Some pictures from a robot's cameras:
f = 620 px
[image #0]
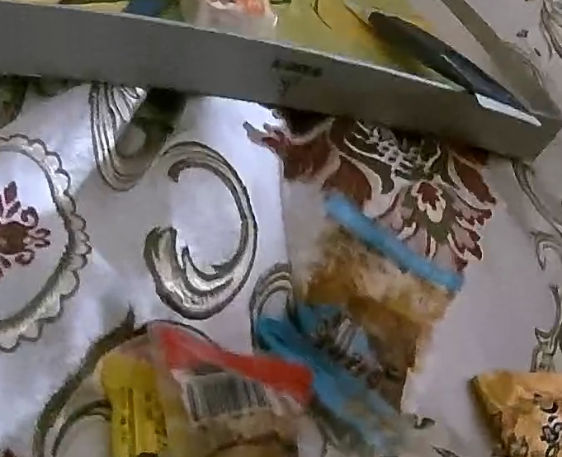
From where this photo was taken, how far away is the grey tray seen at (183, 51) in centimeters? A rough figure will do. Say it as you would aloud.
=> twenty-four centimetres
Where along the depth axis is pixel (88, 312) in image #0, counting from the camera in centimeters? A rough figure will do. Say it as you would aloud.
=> eighteen centimetres
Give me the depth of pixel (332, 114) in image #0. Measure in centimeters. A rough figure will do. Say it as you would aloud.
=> twenty-nine centimetres
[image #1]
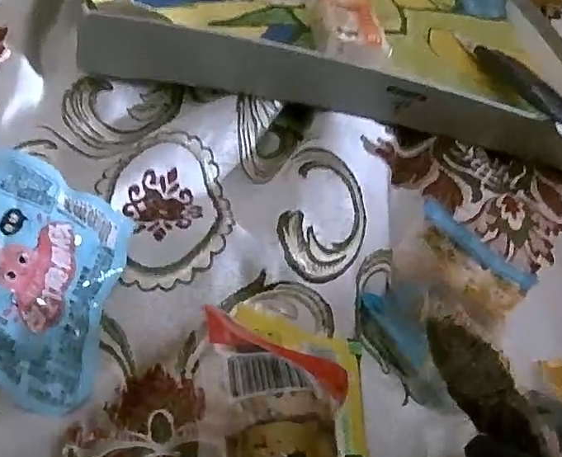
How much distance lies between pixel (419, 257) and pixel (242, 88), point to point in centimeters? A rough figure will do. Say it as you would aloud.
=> twelve centimetres
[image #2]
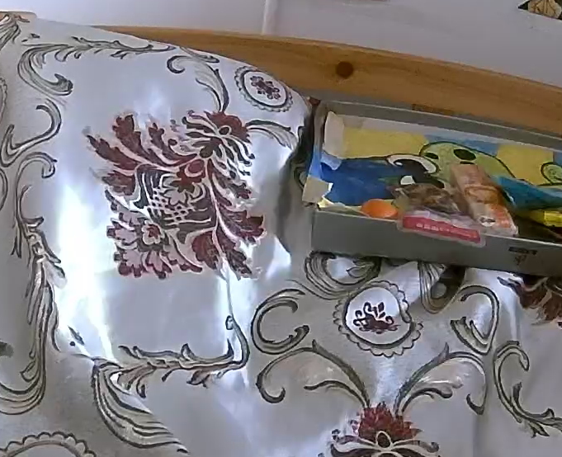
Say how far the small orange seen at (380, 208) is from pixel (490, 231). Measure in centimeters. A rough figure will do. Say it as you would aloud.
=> nine centimetres
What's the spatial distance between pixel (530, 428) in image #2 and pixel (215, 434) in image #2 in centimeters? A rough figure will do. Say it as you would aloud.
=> twenty-one centimetres
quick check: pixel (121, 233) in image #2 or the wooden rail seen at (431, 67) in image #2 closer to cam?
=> pixel (121, 233) in image #2
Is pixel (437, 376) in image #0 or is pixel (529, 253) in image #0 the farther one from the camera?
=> pixel (529, 253) in image #0
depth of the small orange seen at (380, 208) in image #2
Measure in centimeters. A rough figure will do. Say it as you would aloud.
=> forty-seven centimetres
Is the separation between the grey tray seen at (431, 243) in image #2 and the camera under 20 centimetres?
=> no
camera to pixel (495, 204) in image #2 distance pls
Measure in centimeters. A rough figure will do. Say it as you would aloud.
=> fifty centimetres
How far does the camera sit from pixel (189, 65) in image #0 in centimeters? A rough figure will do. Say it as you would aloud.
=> twenty-four centimetres
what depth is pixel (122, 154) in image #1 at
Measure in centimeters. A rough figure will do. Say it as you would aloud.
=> twenty-seven centimetres
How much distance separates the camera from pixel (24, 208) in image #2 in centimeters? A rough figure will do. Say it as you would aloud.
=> thirty-six centimetres
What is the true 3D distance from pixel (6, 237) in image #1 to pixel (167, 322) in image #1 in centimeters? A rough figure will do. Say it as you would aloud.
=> seven centimetres
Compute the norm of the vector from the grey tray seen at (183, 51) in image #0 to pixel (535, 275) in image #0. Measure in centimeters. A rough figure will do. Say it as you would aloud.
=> twenty-one centimetres
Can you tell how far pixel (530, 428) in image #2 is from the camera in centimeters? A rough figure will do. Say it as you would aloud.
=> thirty-seven centimetres
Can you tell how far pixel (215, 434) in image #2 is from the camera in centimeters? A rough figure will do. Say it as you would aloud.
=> thirty-one centimetres
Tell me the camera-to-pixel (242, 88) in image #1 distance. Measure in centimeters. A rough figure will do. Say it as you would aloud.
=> thirty centimetres
